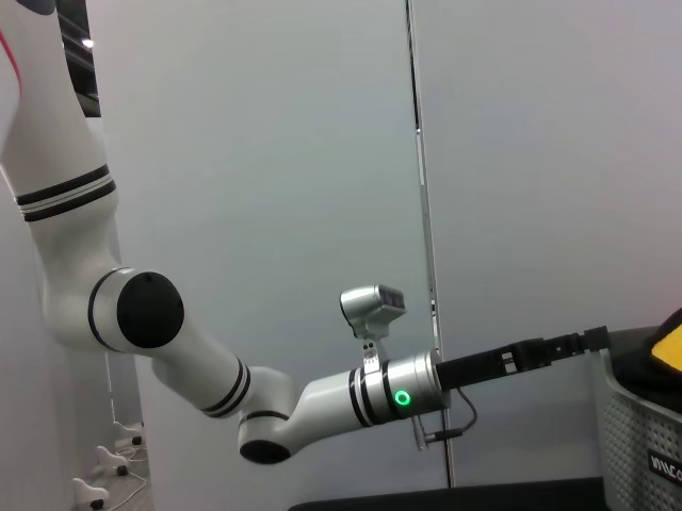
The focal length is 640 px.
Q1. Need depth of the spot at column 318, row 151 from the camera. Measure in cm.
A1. Somewhere near 80.5cm.

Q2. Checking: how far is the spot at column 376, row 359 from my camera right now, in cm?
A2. Maybe 60.4cm.

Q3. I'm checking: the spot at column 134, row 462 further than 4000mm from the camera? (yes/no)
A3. No.

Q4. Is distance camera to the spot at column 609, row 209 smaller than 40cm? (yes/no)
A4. No.

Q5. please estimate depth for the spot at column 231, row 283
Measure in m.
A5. Maybe 0.826m.

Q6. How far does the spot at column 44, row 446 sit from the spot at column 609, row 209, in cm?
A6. Close to 238.6cm.

